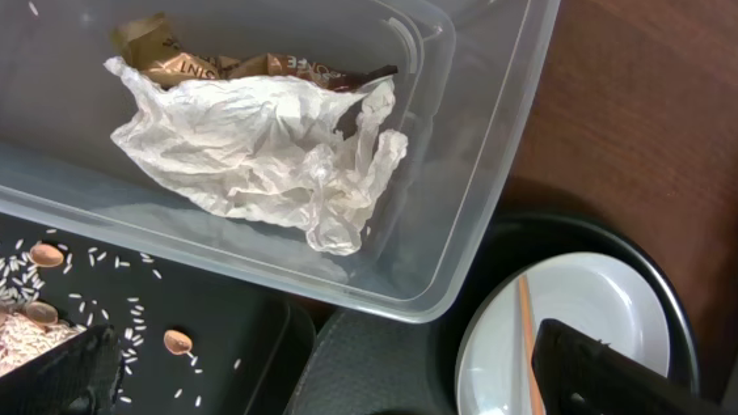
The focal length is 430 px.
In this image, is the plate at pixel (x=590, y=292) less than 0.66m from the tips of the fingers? yes
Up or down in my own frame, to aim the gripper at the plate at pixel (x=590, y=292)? down
